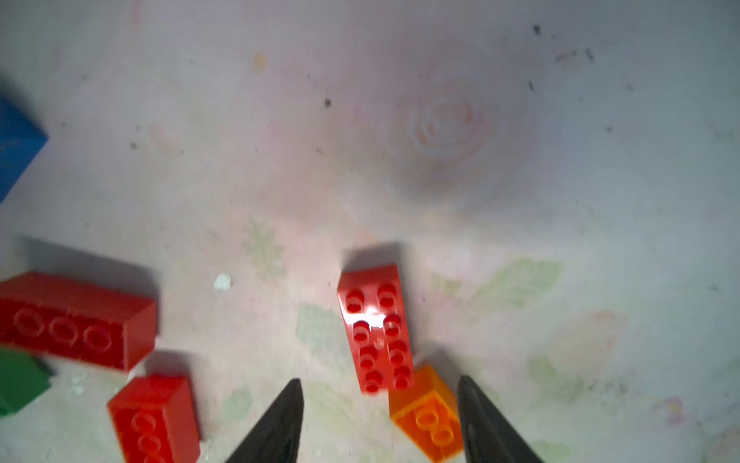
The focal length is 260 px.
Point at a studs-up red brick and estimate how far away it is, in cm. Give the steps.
Pixel: (368, 291)
Opposite edges: (365, 270), (385, 388)
Size in the image = sqrt((385 - 365)^2 + (388 - 270)^2) = 120 px
Physical size: about 6.1 cm
Distance = focal length * physical size / size in the image = 260 * 6.1 / 120 = 13.2 cm
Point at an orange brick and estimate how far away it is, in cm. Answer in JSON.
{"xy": [422, 406], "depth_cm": 15.1}
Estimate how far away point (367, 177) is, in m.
0.129
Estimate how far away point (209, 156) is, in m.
0.125
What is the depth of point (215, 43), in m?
0.111
